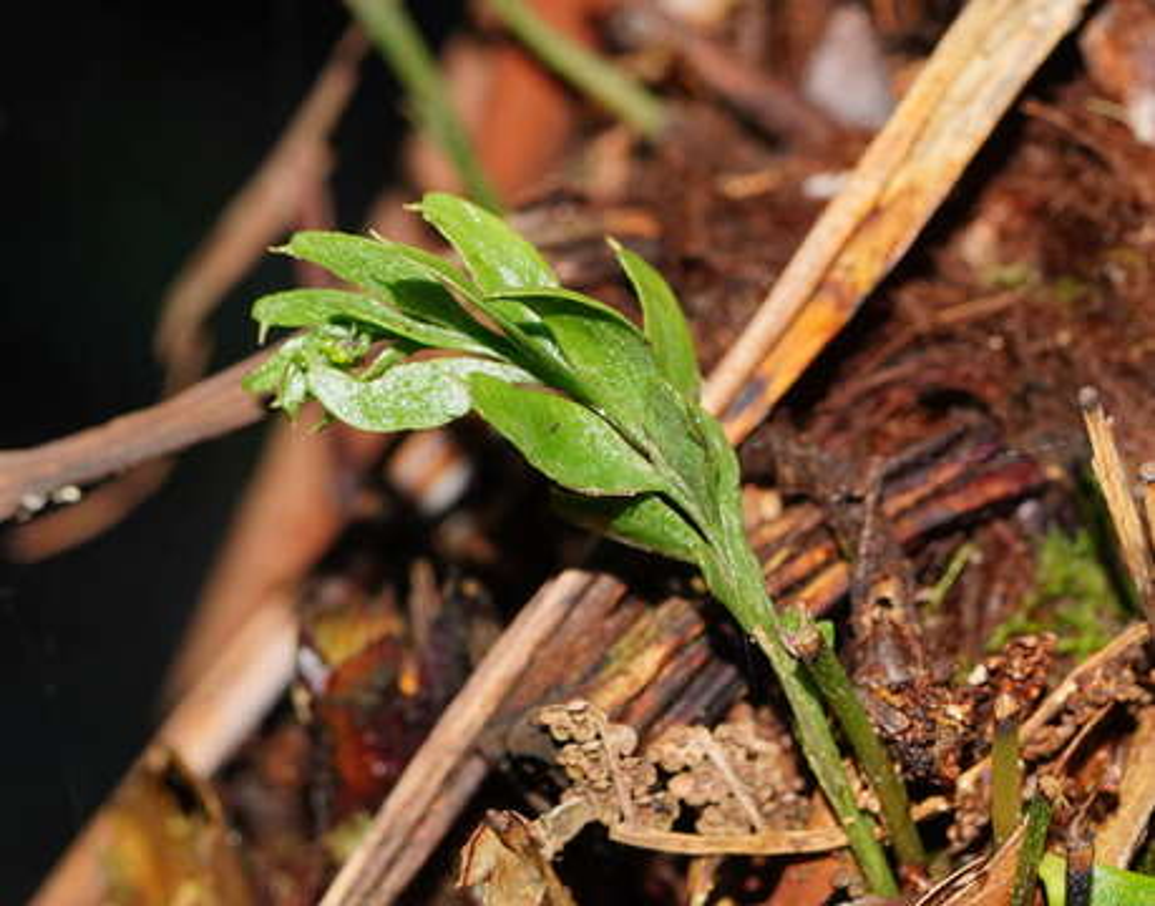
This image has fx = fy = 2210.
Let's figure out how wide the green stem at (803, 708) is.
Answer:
0.2 centimetres
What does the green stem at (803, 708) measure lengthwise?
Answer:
2.7 centimetres
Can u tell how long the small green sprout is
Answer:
6.1 centimetres
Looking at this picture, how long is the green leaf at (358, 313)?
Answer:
1.7 centimetres
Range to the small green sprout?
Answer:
15.2 centimetres
